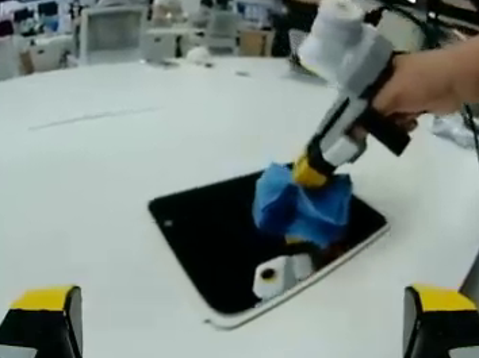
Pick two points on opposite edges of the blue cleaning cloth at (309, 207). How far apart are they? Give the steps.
Real span ≈ 10.0 cm
Edges: (255, 198), (348, 214)
Apparent span = √((348 - 255)² + (214 - 198)²) = 94 px
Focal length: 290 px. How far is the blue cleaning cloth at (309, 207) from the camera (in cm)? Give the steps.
Distance = focal length · real span / apparent span = 290 · 10.0 / 94 = 30.9 cm
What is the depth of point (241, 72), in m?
0.982
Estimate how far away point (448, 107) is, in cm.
20.0
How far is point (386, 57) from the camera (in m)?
0.207
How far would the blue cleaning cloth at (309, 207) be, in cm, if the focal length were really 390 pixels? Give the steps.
Distance = focal length · real span / apparent span = 390 · 10.0 / 94 = 41.5 cm
